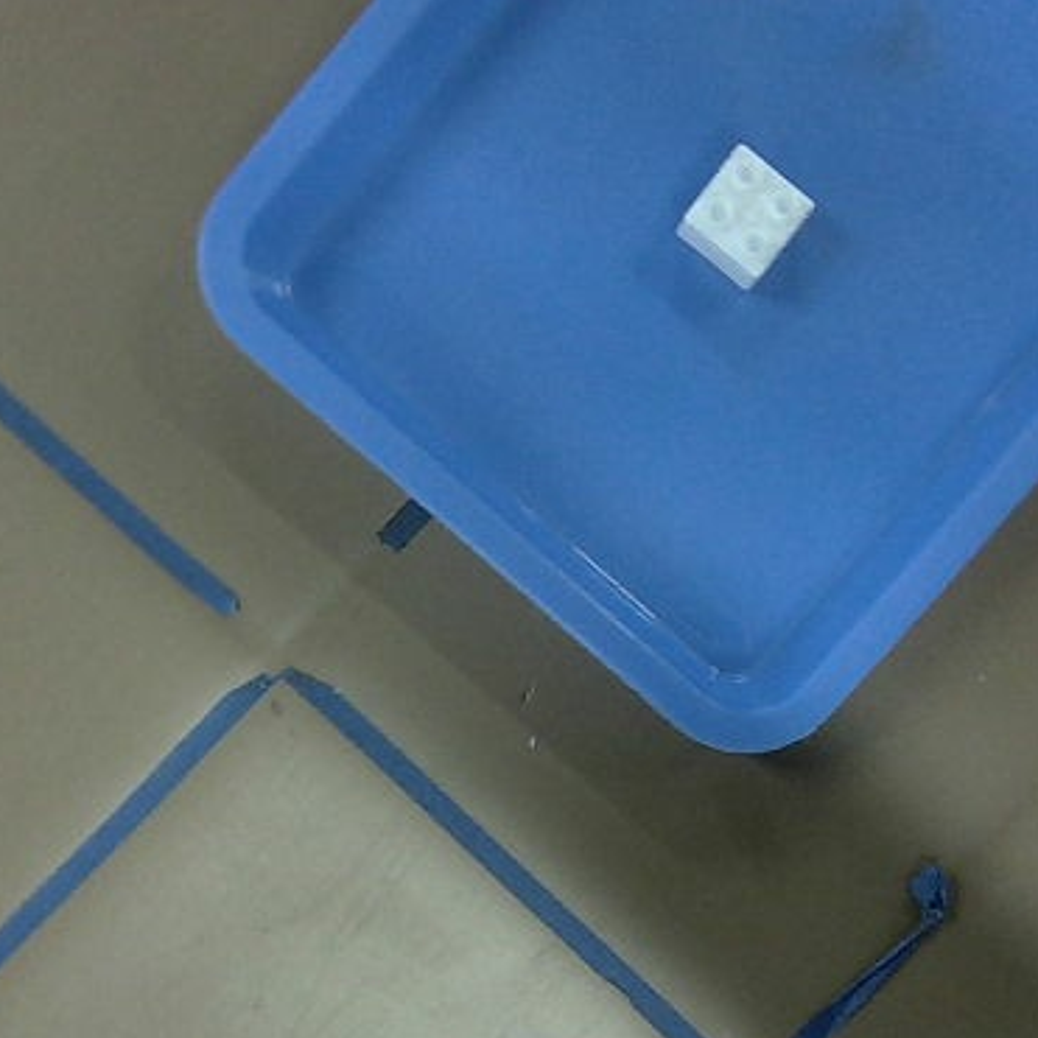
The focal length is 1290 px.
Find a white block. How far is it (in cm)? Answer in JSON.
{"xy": [751, 211], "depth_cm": 45.9}
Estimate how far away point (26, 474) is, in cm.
47.3
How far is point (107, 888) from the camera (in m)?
0.485
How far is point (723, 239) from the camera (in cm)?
46.1
